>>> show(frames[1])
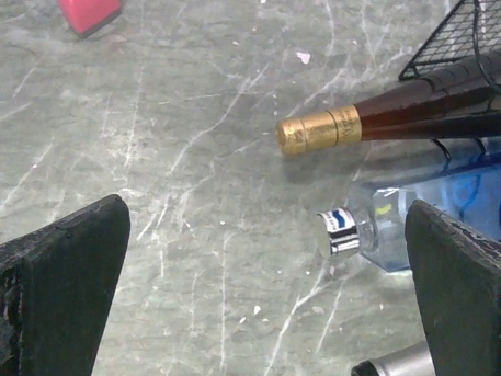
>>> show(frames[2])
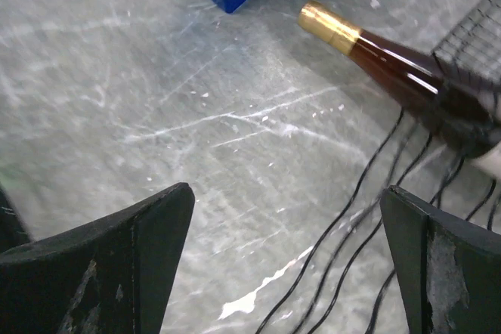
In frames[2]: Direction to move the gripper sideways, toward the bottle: right.
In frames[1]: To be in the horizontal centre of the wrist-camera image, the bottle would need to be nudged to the left.
